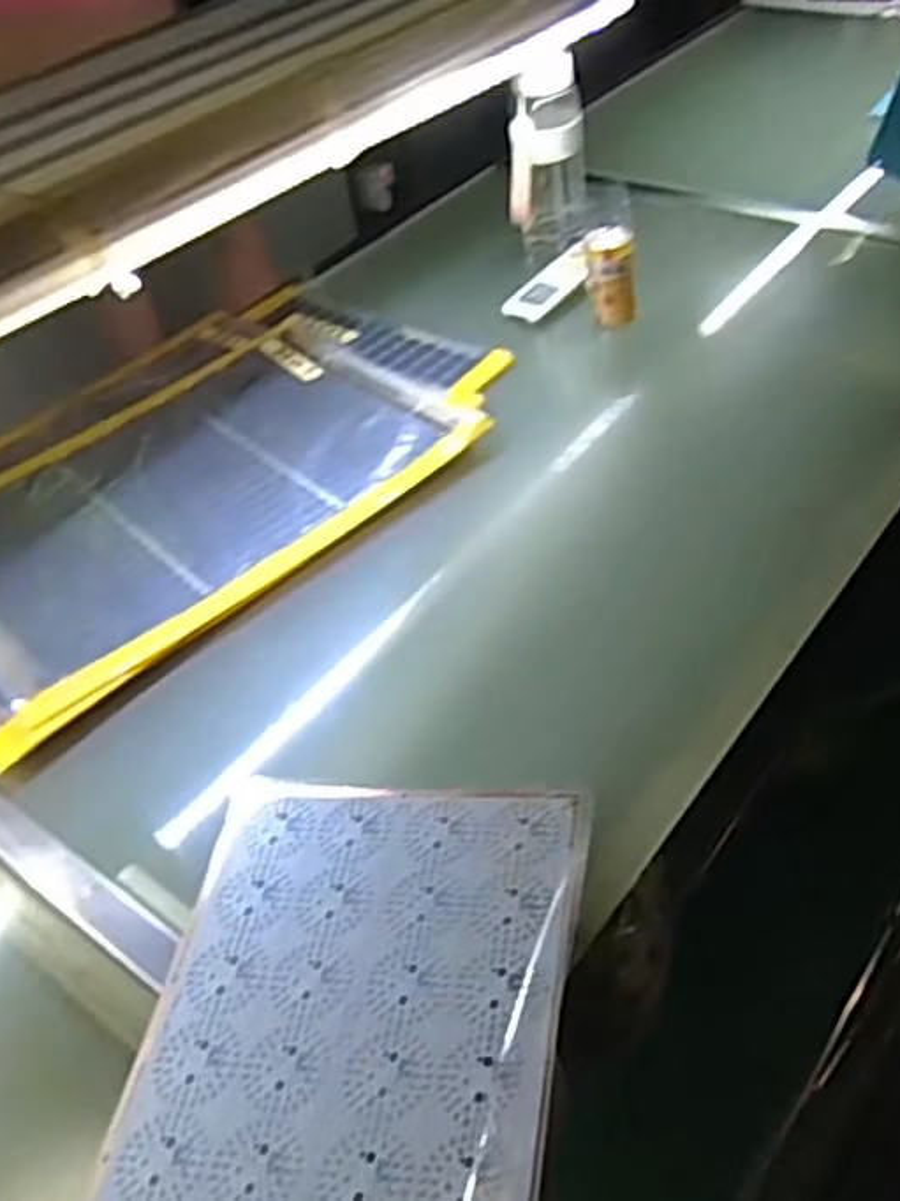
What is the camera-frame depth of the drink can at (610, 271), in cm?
110.5
